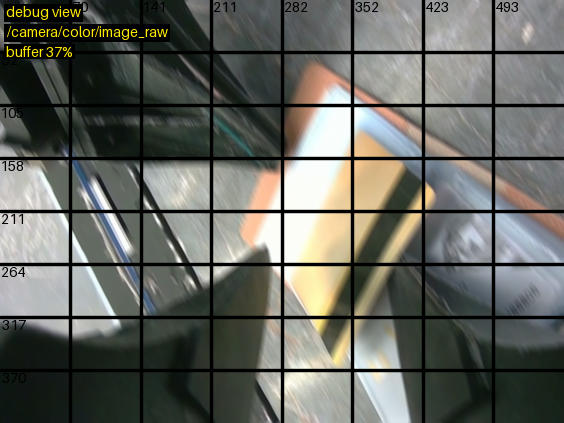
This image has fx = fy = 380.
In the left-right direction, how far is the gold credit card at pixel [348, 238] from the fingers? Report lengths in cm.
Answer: 0.8 centimeters to the right
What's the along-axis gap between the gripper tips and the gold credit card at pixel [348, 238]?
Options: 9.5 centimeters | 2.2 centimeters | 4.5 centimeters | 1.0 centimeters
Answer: 1.0 centimeters
